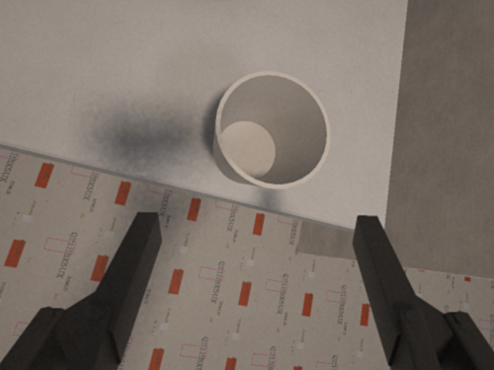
How far apart are the fingertips and the cup at [271, 131]? Answer: roughly 17cm
